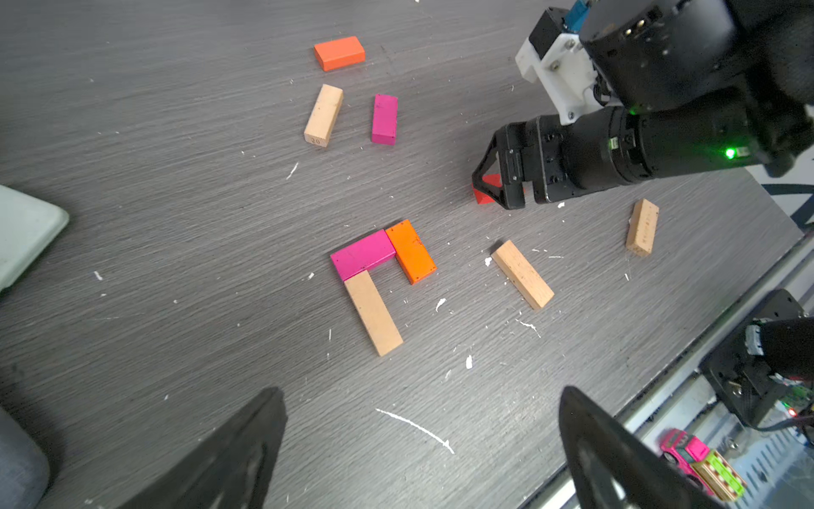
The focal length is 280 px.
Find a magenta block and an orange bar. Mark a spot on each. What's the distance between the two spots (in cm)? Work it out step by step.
Magenta block: at (369, 251), depth: about 28.9 cm
Orange bar: at (416, 264), depth: about 29.5 cm
Gap in the image plane: about 5.0 cm
Depth gap = 29.5 - 28.9 = 0.6 cm
Distance = sqrt(gap in the image plane^2 + depth gap^2) = sqrt(5.0^2 + 0.6^2) = 5.0 cm
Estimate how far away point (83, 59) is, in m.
0.318
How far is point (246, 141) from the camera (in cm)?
32.3
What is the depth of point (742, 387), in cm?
31.6
